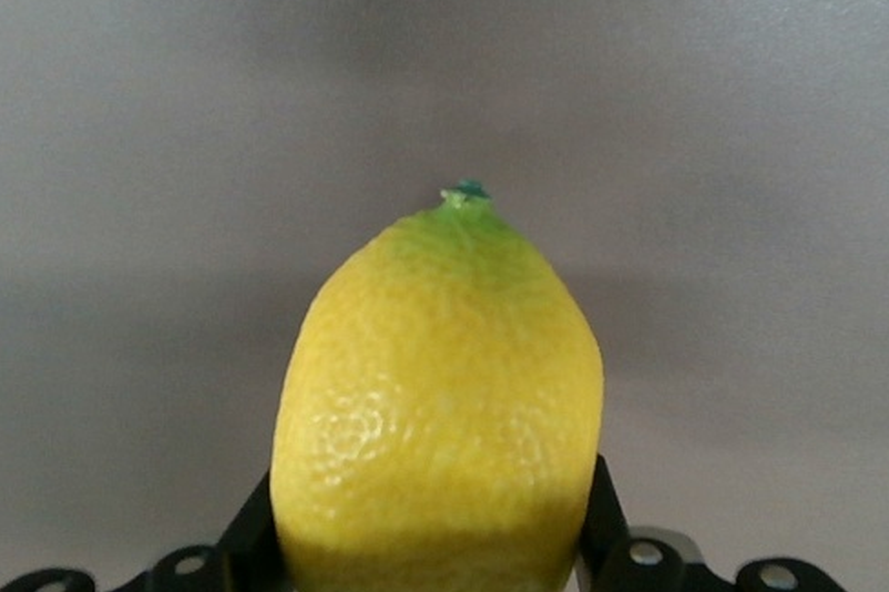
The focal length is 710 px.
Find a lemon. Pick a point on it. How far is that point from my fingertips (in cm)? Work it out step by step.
Where the fingertips would meet: at (438, 483), depth: about 16.4 cm
Lemon: at (441, 405), depth: about 11.4 cm
Ahead = object depth - fingertip depth = 11.4 - 16.4 = -5.0 cm
Right of the fingertips: about 0.4 cm
Down from the fingertips: about -3.1 cm
Total distance = sqrt(ahead^2 + right^2 + down^2) = sqrt((-5.0)^2 + 0.4^2 + (-3.1)^2) = 5.9 cm
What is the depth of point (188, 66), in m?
0.204
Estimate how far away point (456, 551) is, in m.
0.113
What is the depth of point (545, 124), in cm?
19.3
